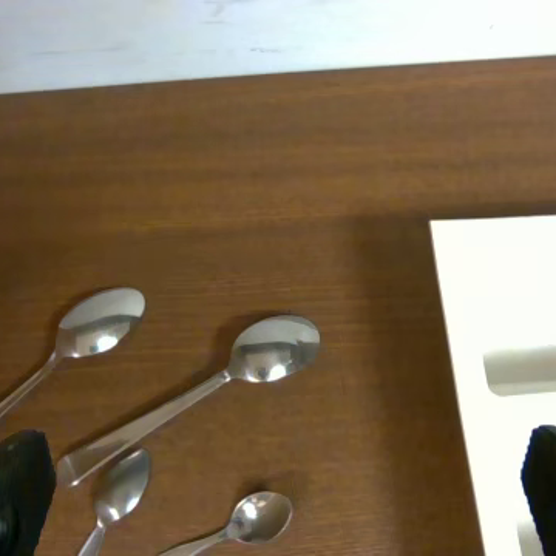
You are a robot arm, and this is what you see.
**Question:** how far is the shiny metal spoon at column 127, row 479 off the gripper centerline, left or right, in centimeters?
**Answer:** From here, 10.1 cm left.

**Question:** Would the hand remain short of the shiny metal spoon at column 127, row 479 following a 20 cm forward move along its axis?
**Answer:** No.

